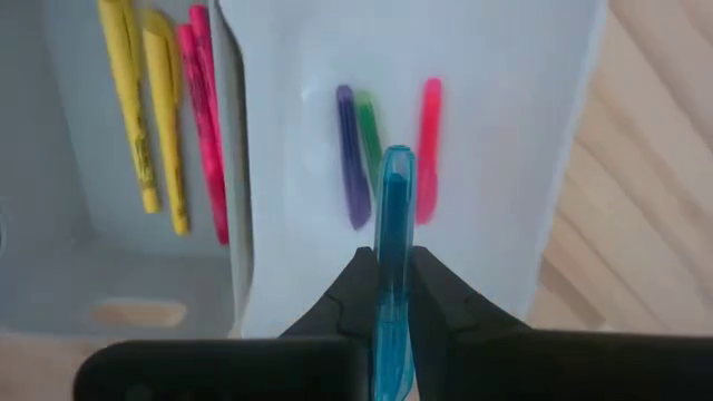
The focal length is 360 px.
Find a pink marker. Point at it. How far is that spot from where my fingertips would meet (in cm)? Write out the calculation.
Where the fingertips would meet: at (388, 264), depth: about 10.9 cm
Pink marker: at (186, 39), depth: about 20.2 cm
Forward = object depth - fingertip depth = 20.2 - 10.9 = 9.3 cm
Right of the fingertips: about -10.5 cm
Down from the fingertips: about -11.1 cm
Total distance = sqrt(forward^2 + right^2 + down^2) = sqrt(9.3^2 + (-10.5)^2 + (-11.1)^2) = 17.9 cm
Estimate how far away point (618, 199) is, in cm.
23.6
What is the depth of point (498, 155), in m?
0.223
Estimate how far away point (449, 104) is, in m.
0.213
